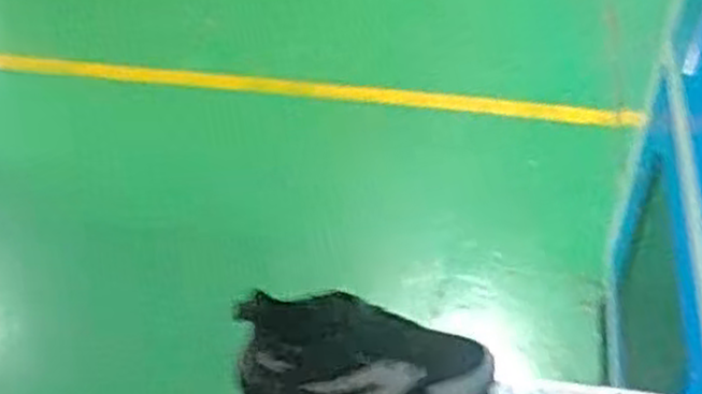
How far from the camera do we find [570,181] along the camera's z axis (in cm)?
193.9

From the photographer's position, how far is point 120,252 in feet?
6.75

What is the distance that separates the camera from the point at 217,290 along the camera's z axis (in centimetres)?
206.2

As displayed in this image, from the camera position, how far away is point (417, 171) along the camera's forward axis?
6.850 ft

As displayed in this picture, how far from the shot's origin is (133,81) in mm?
2227

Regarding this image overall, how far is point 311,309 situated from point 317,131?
136.1cm

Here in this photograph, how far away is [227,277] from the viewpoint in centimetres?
208.2

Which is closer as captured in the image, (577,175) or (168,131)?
(577,175)

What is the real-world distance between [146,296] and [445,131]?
2.716ft

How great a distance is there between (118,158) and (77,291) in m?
0.37

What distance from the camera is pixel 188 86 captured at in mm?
2235

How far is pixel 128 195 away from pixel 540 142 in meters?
1.03

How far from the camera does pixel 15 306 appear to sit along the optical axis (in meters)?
1.96

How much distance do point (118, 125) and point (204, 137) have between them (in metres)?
0.22

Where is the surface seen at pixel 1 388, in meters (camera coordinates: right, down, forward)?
(-0.757, 0.415, 1.875)

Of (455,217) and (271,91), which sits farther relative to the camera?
(271,91)

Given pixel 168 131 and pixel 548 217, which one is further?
pixel 168 131

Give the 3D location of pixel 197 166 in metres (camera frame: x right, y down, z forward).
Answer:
(-0.394, -0.078, 2.196)

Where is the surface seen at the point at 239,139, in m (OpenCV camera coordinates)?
(-0.289, -0.151, 2.208)

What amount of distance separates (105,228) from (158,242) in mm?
129

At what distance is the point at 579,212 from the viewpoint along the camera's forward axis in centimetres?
188.0
